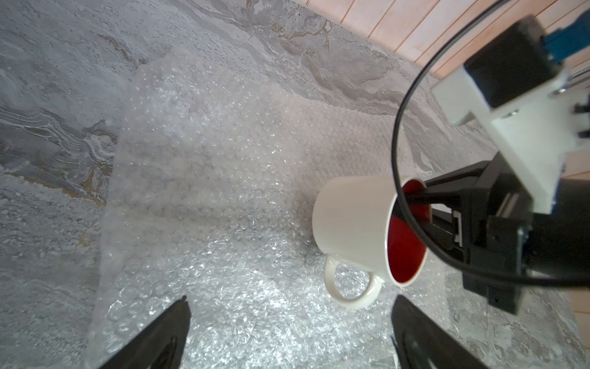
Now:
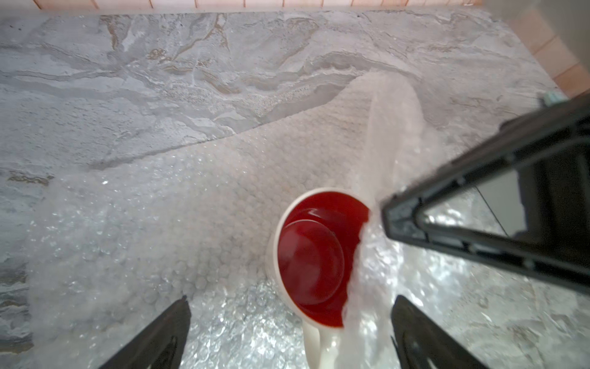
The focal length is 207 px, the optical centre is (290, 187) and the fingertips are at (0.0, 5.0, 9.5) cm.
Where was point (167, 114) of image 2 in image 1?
[276, 80]
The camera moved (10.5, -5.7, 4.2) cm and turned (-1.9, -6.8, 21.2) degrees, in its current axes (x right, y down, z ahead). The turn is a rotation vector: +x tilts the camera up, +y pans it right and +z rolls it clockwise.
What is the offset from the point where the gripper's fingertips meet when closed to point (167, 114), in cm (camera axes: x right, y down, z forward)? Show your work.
Match in image 1: (276, 80)
Lens distortion: small
Corrected for the turn = (276, 80) rotated by (1.9, 6.8, -21.2) degrees = (261, 81)
Shift in x = 261 - 167 = 94 px
Pixels from centre = 261 - 290 = -29 px
Depth = (focal length * move right - pixels from centre * move ahead) / shift = (207 * 10.5 - (-29) * 4.2) / 94 = (2173.5 - (-121.8)) / 94 = 2295.3 / 94 = 24.4 cm
Right of the camera: about -14.6 cm
Down from the camera: about -8.2 cm
From the fingertips = (right, down, depth) - fingertips = (-14.6, -8.2, 24.4) - (0.0, 5.0, 9.5) = (-14.6, -13.2, 14.9) cm
Would closing now pinch that exact spot? no
